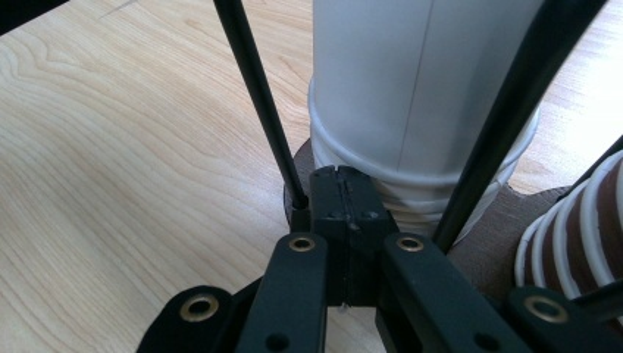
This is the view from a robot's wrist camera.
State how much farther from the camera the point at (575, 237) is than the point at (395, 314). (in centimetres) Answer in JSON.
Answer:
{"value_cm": 2.3}
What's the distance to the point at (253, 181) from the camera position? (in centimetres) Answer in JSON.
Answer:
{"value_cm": 18.3}
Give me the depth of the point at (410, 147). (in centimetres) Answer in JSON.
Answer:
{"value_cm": 7.7}
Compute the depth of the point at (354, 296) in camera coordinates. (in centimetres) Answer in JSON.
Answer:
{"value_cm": 7.8}
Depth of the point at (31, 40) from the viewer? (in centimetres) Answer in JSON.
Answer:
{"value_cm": 31.0}
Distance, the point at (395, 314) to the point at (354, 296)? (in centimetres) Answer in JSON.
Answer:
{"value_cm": 1.1}
